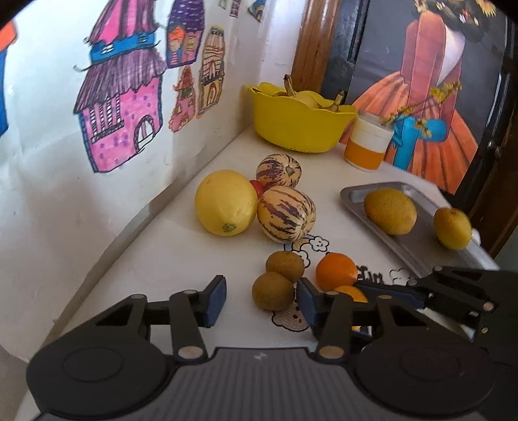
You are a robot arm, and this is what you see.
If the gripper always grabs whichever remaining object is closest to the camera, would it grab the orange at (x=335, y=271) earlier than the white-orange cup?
yes
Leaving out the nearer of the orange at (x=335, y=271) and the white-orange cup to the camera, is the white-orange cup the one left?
yes
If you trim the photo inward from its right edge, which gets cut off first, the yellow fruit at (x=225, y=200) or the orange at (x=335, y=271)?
the orange
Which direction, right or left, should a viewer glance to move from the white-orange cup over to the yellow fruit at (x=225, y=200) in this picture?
left
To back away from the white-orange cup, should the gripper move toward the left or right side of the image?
left
